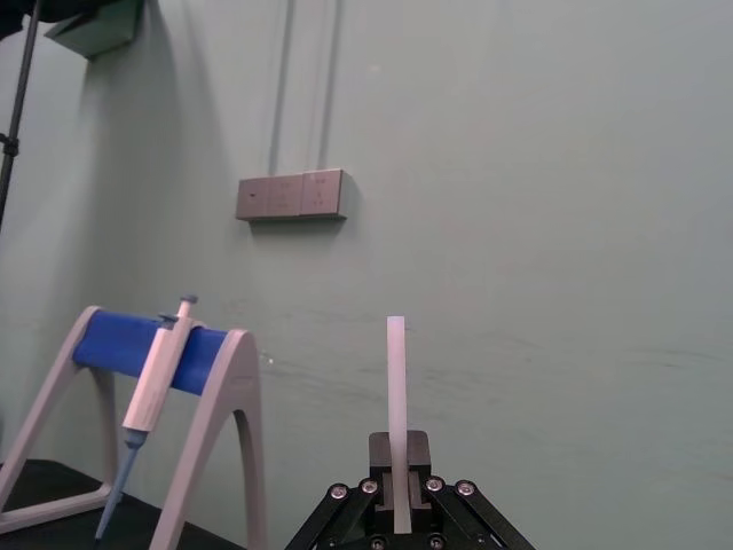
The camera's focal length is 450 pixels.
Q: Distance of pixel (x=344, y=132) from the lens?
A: 0.89 metres
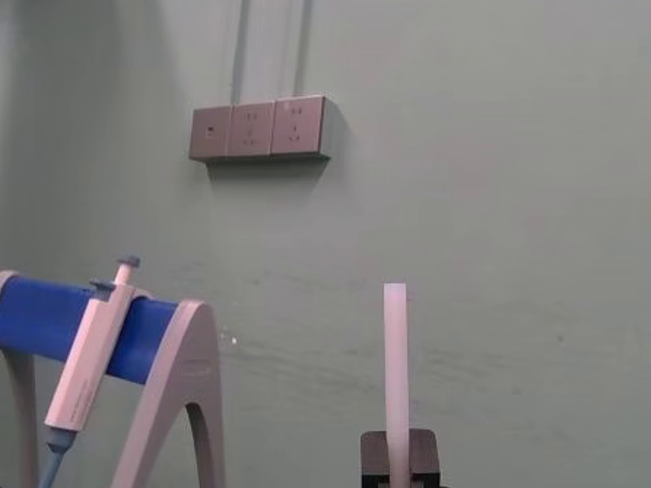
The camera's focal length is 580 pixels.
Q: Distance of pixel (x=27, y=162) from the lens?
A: 1.30 metres
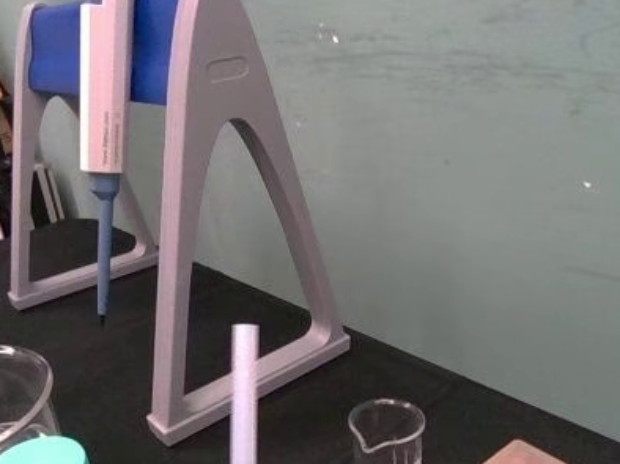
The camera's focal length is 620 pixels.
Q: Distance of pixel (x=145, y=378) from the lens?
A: 0.45 metres
